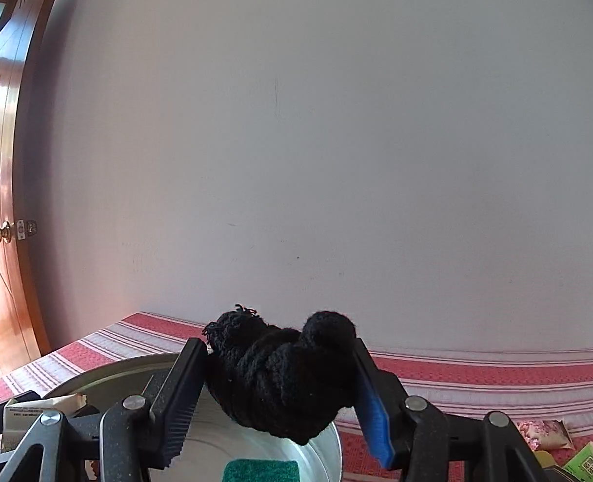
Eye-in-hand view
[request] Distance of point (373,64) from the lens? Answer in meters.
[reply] ~0.372 metres
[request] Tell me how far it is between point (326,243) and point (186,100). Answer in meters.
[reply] ~0.345 metres
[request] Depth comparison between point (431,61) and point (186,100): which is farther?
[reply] point (186,100)
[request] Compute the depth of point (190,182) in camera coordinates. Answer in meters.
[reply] ~0.484 metres
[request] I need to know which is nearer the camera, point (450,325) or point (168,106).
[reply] point (450,325)
